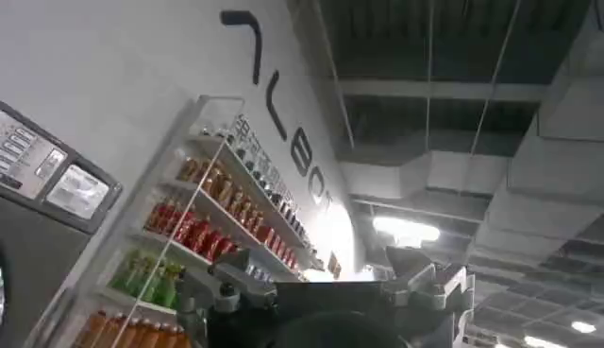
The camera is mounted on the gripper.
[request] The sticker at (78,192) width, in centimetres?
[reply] Approx. 8.3 centimetres.
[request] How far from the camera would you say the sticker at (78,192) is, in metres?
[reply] Approx. 0.577 metres.
